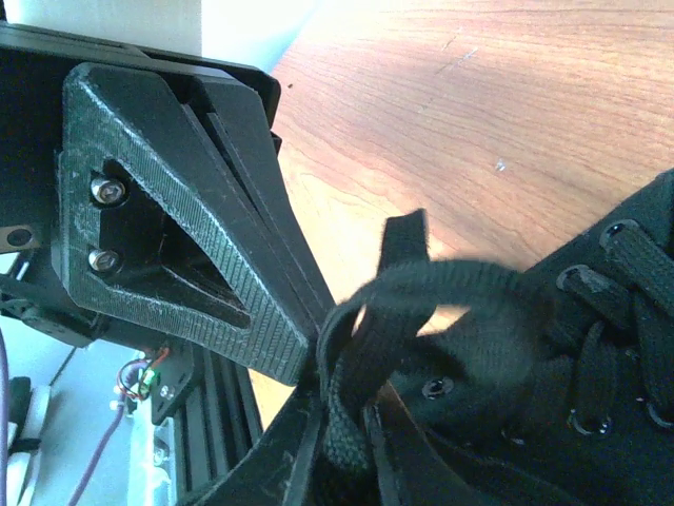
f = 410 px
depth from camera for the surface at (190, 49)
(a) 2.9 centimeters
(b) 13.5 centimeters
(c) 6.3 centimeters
b
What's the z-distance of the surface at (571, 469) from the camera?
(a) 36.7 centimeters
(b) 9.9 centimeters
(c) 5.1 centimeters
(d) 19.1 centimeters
b
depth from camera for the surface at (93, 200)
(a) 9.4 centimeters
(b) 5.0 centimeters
a
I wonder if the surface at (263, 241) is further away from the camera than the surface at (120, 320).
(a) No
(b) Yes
a
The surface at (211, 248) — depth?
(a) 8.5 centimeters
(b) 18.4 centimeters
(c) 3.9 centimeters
a
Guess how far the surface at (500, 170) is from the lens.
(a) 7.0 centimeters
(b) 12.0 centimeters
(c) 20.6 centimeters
c
